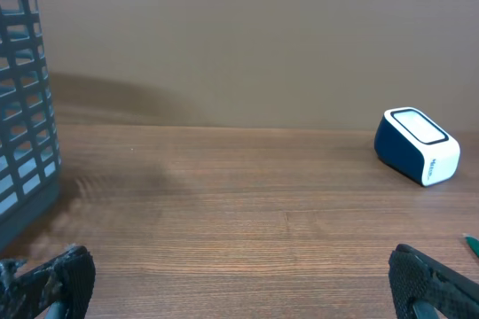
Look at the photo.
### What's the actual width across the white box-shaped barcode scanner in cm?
13.6 cm.

